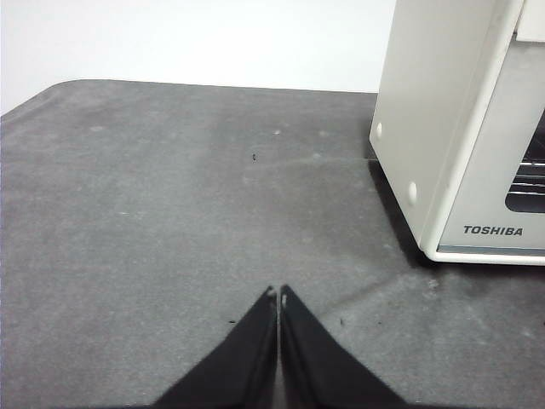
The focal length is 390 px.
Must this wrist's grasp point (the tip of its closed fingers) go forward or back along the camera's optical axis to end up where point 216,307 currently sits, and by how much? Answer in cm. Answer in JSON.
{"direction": "forward", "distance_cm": 14.0}

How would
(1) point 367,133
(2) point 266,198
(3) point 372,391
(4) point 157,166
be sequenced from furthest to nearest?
(1) point 367,133 > (4) point 157,166 > (2) point 266,198 > (3) point 372,391

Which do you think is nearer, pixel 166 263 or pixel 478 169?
pixel 478 169

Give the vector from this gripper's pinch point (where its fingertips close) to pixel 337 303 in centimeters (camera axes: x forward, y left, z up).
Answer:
(14.8, -4.0, -4.0)

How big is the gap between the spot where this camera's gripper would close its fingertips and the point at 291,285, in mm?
165

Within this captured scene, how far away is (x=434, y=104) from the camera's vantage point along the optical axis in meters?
0.27

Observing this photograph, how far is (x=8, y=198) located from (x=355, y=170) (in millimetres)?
348

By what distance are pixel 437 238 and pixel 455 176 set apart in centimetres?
4.8

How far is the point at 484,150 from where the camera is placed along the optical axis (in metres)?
0.23

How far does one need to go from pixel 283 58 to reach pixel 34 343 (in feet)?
1.84

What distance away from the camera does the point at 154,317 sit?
0.25 metres

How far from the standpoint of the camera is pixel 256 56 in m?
0.66

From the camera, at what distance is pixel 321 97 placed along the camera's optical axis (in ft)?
2.14

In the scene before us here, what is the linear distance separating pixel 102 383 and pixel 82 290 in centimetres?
7.9

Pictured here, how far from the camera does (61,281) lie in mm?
277

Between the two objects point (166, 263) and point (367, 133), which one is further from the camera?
point (367, 133)

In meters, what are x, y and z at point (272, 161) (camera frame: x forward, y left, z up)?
(0.449, 0.008, 0.051)

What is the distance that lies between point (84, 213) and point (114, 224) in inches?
1.35

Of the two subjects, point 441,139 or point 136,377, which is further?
point 441,139

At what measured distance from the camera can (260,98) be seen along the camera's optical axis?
2.078 ft

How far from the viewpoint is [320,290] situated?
11.07 inches

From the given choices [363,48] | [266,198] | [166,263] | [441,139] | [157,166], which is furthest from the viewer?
[363,48]

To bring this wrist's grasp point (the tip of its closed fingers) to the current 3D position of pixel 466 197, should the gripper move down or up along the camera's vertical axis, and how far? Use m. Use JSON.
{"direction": "up", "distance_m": 0.035}

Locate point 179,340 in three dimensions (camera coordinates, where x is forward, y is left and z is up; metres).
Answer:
(0.241, 0.062, -0.084)

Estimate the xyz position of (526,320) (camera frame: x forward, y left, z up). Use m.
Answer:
(0.268, -0.171, -0.080)

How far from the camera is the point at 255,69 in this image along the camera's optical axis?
2.193 feet

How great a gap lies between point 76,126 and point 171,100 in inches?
5.92
